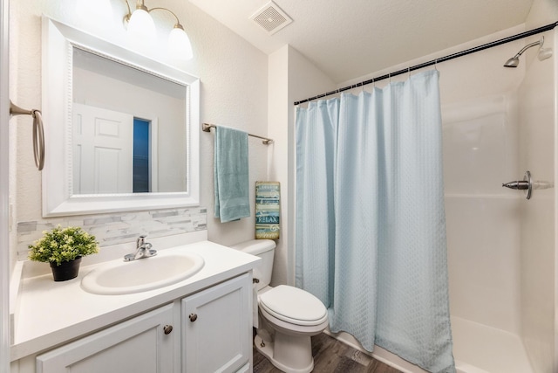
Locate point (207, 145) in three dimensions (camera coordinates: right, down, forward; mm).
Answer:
(-492, -280, 1493)

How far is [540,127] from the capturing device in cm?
112

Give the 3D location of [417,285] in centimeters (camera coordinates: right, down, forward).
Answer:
(81, 57, 127)

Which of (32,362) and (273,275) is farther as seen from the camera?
(273,275)

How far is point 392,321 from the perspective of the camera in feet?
4.54

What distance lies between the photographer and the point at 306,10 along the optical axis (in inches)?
57.4

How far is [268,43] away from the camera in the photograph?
180cm

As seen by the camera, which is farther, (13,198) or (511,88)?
(511,88)

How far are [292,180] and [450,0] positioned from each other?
155cm

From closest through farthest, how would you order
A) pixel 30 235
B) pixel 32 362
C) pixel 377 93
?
pixel 32 362
pixel 30 235
pixel 377 93

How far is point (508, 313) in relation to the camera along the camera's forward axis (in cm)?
157

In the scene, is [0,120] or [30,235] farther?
[30,235]

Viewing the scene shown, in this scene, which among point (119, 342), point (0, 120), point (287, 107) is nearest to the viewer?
point (0, 120)

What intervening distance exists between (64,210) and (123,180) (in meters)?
0.27

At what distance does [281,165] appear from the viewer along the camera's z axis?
1859mm

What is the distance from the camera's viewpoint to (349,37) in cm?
172

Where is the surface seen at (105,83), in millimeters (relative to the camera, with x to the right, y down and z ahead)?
(-867, -515, 1094)

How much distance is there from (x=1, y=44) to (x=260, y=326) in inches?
71.6

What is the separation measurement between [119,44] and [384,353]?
2.35 meters

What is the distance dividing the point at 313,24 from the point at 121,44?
124cm

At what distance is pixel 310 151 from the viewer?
176 centimetres

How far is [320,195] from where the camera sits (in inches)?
67.0

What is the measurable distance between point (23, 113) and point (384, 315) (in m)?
1.91
